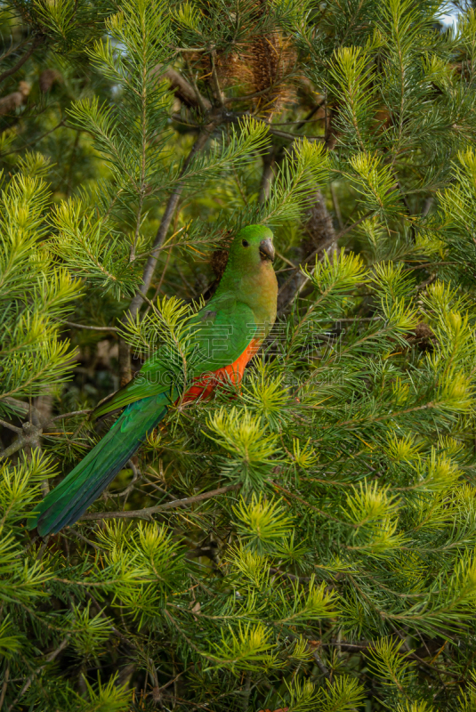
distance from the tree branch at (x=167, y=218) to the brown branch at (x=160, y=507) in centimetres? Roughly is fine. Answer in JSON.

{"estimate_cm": 34}

